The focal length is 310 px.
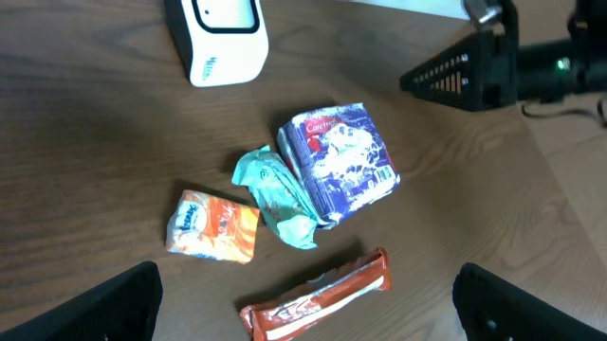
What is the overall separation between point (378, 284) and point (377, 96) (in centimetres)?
30.8

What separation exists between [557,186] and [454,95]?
669 mm

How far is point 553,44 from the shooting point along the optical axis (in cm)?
28.5

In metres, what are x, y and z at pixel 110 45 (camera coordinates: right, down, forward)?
(-0.200, -0.128, 0.312)

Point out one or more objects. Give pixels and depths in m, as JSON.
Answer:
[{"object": "purple packet", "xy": [339, 164], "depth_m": 0.329}, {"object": "teal packet", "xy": [277, 195], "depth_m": 0.314}, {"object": "red-orange bar", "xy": [318, 298], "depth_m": 0.292}, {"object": "small orange packet", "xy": [213, 225], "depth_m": 0.269}, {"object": "white barcode scanner", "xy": [220, 37], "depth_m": 0.307}]

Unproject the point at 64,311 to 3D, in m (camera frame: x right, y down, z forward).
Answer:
(-0.051, 0.030, 0.064)

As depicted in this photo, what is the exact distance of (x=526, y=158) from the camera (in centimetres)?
72.2

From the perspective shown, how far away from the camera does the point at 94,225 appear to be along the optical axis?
25.3 cm

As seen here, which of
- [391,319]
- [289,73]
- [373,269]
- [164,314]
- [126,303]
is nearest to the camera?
[126,303]

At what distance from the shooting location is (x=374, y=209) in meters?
0.417

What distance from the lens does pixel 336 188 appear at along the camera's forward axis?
32.3cm

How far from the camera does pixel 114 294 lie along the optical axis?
2.97 inches

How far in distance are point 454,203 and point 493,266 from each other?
0.123 m

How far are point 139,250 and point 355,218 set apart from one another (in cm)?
24.4

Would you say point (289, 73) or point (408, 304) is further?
point (289, 73)

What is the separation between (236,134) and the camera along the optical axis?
0.351m

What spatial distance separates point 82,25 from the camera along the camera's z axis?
30.5 cm

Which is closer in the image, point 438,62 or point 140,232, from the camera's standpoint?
point 140,232
